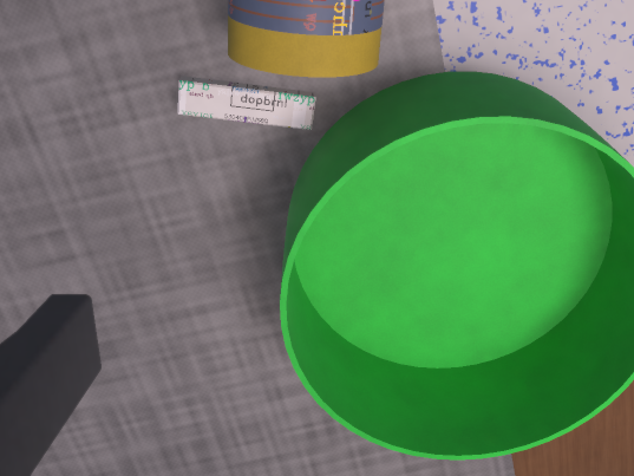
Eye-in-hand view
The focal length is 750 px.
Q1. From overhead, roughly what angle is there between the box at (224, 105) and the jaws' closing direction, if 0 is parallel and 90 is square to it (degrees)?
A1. 9°

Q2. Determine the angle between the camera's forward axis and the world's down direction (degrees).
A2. 28°

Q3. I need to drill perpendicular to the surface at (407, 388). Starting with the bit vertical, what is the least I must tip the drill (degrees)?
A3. 89°

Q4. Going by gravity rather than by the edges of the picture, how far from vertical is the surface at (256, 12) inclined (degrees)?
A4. 54°

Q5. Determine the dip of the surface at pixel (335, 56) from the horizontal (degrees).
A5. 23°

